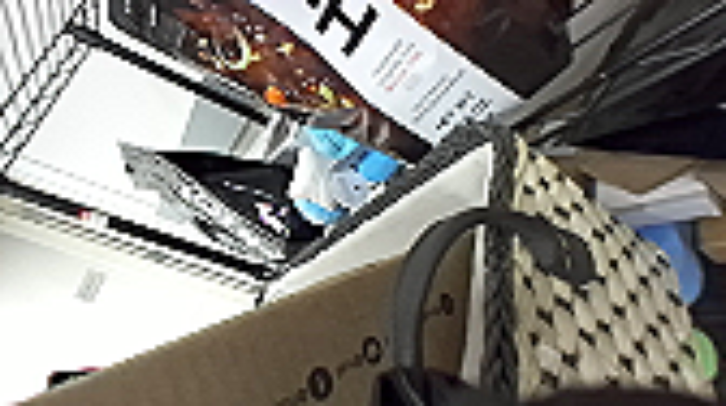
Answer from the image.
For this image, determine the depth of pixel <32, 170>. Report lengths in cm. 131.5 cm
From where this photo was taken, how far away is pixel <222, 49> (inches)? 11.0 in
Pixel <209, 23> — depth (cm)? 26.8 cm
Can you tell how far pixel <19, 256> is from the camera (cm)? 216.1 cm
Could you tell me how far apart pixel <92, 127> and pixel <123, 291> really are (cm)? 174.4 cm
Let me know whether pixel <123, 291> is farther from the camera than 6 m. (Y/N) N
